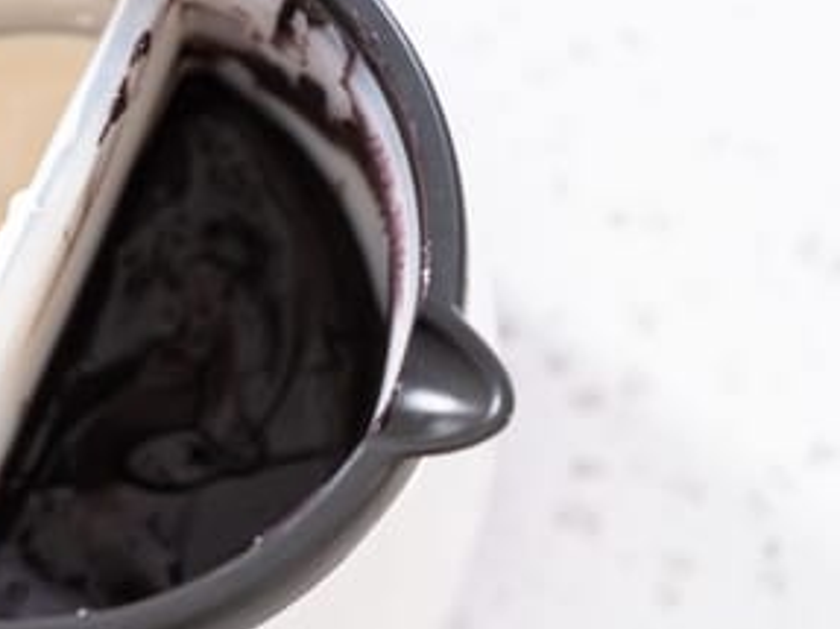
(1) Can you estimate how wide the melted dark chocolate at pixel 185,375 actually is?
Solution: 5 cm
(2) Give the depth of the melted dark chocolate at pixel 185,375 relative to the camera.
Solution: 58 cm
